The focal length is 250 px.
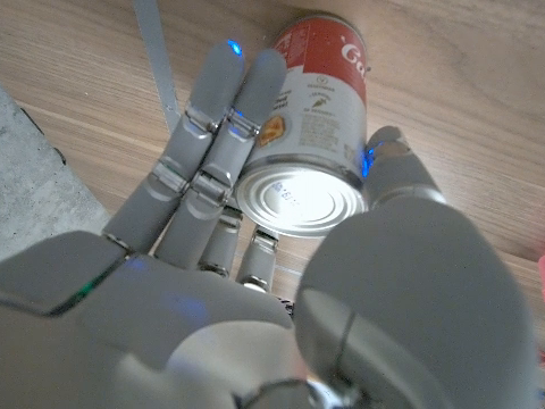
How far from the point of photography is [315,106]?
0.108 meters

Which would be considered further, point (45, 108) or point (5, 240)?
point (5, 240)

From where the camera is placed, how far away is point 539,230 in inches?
9.98

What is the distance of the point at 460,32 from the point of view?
5.79 inches

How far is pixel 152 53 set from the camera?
19.9 centimetres

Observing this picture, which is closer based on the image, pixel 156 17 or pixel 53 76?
pixel 156 17

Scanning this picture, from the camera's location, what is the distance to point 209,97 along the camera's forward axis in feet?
0.289

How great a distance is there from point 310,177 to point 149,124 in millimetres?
236

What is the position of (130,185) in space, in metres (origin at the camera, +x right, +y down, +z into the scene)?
(-0.236, -0.029, 0.400)

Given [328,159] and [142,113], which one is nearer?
[328,159]

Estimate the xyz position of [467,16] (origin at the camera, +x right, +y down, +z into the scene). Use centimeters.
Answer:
(10.1, -9.0, 14.1)

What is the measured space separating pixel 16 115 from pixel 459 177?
1.647ft

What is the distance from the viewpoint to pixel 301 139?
10.1 cm

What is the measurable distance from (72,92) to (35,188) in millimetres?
198

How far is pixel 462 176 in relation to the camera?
0.737 ft

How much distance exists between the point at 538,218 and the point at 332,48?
25.3 cm

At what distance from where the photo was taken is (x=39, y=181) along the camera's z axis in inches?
14.21

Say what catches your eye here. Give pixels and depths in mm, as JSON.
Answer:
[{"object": "soup can", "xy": [323, 114], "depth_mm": 107}]
